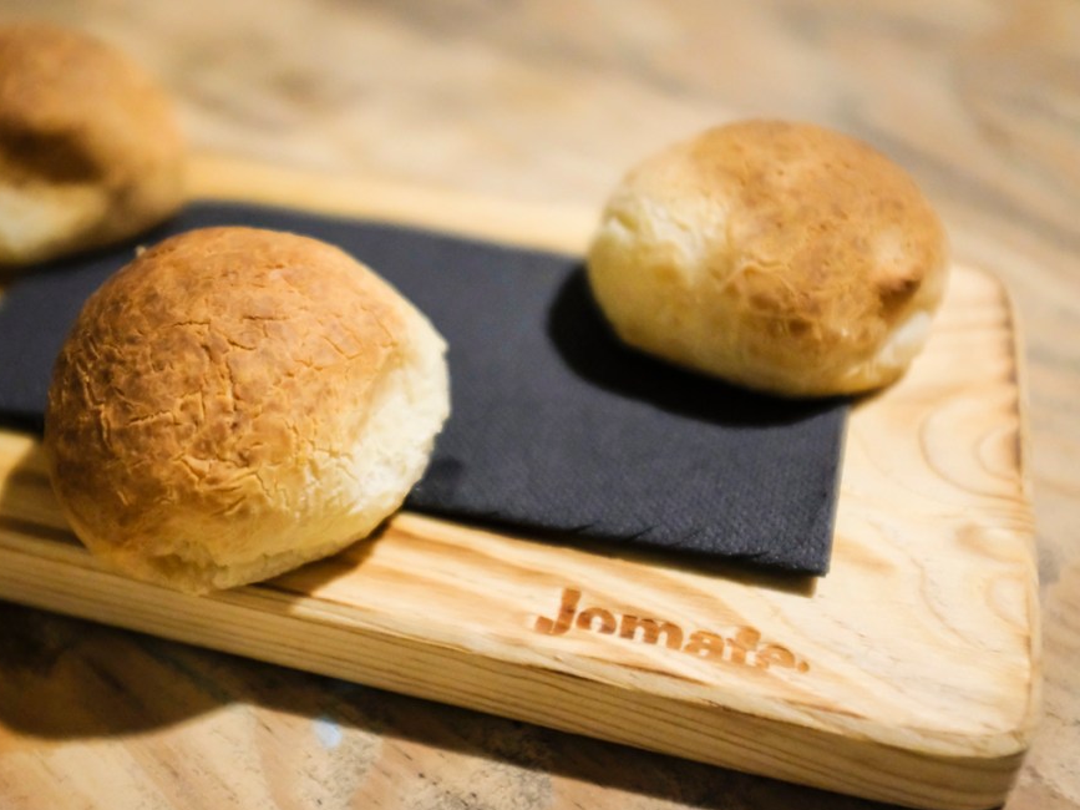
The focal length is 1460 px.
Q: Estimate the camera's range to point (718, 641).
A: 0.279 metres.
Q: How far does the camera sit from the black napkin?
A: 0.329 metres.
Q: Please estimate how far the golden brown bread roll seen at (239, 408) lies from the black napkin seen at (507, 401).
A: 0.074 metres.
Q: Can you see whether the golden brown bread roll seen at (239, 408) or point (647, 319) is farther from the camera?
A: Point (647, 319).
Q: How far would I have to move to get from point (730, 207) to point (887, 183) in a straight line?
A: 0.036 metres.
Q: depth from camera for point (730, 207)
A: 0.312 metres.
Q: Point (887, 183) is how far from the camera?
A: 0.317 metres.
